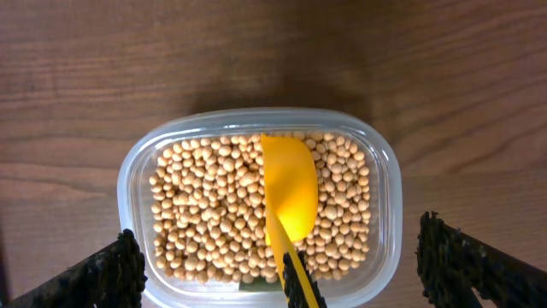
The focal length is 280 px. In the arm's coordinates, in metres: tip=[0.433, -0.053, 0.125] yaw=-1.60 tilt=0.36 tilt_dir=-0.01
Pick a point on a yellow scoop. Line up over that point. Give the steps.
Yellow scoop: at (289, 166)
Where the gripper would land: (271, 215)
Error right in the picture: about 0.009 m
Error up in the picture: about 0.023 m
Picture right, in the arm's axes = (cos(yaw), sin(yaw)) = (cos(-1.60), sin(-1.60)) = (-0.029, -1.000)
Picture up, in the arm's axes = (-sin(yaw), cos(yaw)) = (1.000, -0.029)
Move = error right * picture right + error up * picture up = 0.009 * (-0.029, -1.000) + 0.023 * (1.000, -0.029) = (0.023, -0.010) m
Goal = tip + move = (0.433, -0.053) + (0.023, -0.010) = (0.456, -0.063) m
Distance to move = sqrt(0.023^2 + (-0.010)^2) = 0.025 m
Lined up to begin with (within 0.02 m)? 0.025 >= 0.02, so no
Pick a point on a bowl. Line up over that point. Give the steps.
Bowl: at (172, 292)
Where the gripper would land: (271, 215)
Error right in the picture: about -0.061 m
Error up in the picture: about -0.057 m
Picture right, in the arm's axes = (cos(yaw), sin(yaw)) = (cos(-1.60), sin(-1.60)) = (-0.029, -1.000)
Picture up, in the arm's axes = (-sin(yaw), cos(yaw)) = (1.000, -0.029)
Move = error right * picture right + error up * picture up = -0.061 * (-0.029, -1.000) + (-0.057) * (1.000, -0.029) = (-0.055, 0.063) m
Goal = tip + move = (0.433, -0.053) + (-0.055, 0.063) = (0.378, 0.010) m
Distance to move = sqrt((-0.055)^2 + 0.063^2) = 0.084 m
Lined up to begin with (within 0.02 m)? 0.084 >= 0.02, so no
